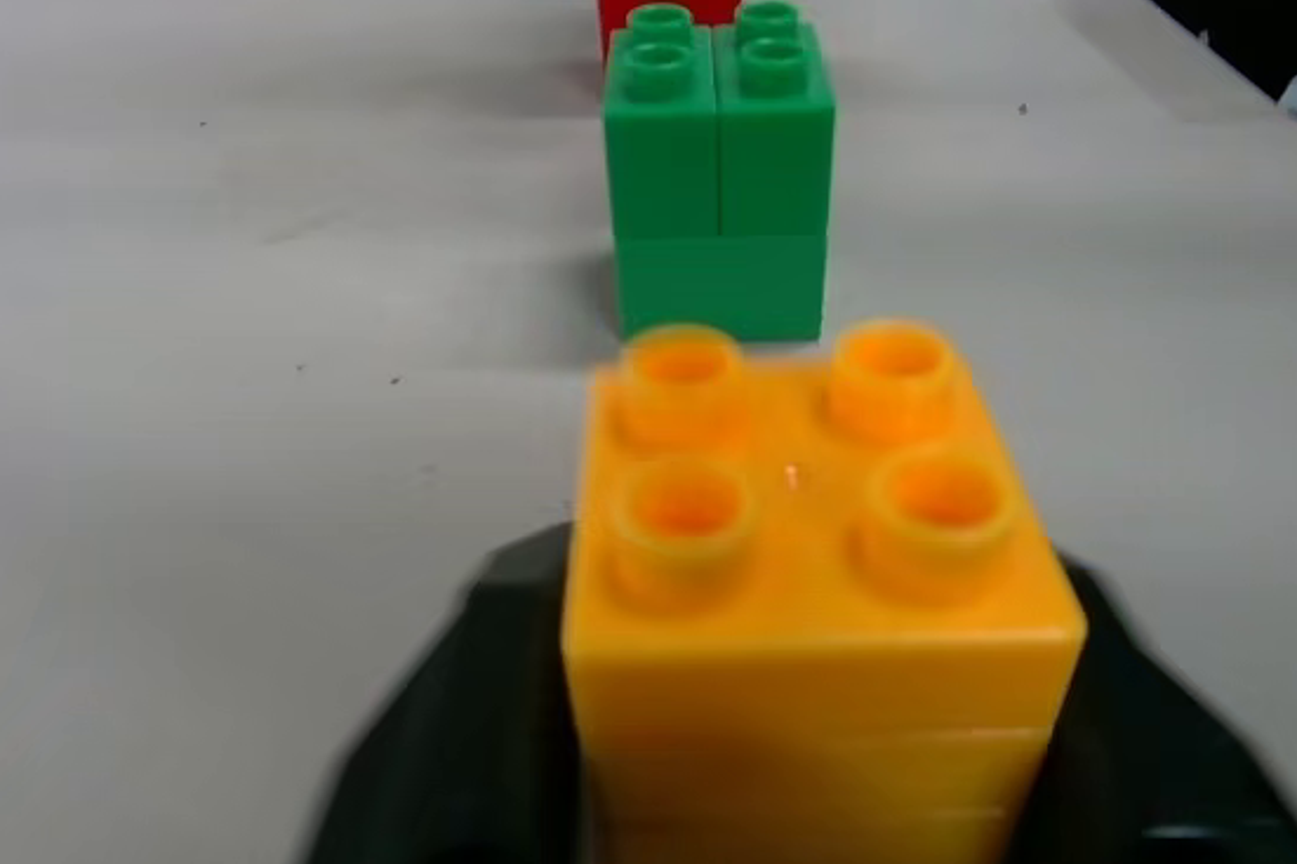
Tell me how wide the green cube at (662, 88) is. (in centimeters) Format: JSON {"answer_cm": 1.5}
